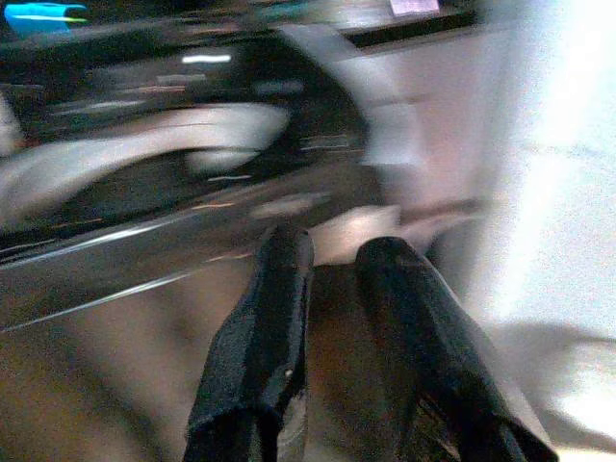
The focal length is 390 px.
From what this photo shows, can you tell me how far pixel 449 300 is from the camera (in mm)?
72

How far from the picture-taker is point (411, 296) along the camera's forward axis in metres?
0.072

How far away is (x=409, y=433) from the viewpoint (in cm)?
6.6

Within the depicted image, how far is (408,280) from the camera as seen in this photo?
0.250 ft

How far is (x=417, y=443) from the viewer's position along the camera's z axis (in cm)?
6.6
